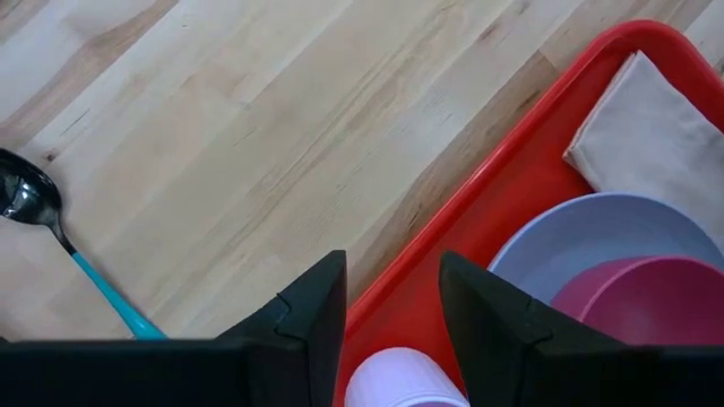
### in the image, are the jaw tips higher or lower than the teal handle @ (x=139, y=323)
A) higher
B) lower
A) higher

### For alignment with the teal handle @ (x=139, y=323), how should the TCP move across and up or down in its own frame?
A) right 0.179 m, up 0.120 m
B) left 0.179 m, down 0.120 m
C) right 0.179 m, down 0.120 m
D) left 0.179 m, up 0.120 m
B) left 0.179 m, down 0.120 m

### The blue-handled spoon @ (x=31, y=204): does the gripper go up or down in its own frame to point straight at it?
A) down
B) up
A) down

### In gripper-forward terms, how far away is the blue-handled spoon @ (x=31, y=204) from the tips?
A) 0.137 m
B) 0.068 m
A) 0.137 m

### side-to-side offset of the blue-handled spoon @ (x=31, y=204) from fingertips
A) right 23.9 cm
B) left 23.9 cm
B) left 23.9 cm

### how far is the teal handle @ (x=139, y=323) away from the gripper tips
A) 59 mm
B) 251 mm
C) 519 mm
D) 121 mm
B) 251 mm

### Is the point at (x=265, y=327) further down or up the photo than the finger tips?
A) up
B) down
B) down

